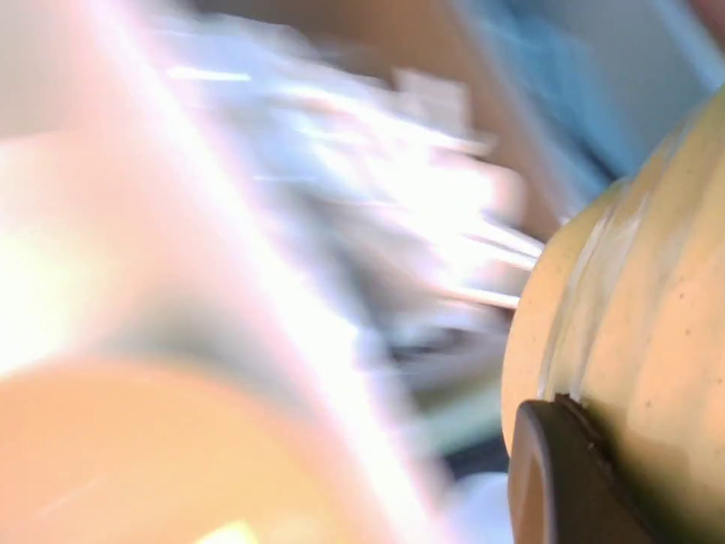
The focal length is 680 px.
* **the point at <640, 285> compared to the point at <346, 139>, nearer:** the point at <640, 285>
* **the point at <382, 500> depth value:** 32.4 cm
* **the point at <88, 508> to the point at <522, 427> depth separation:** 18.1 cm
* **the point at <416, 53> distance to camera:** 55.2 cm
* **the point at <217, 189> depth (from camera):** 37.5 cm
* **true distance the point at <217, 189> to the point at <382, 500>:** 18.6 cm
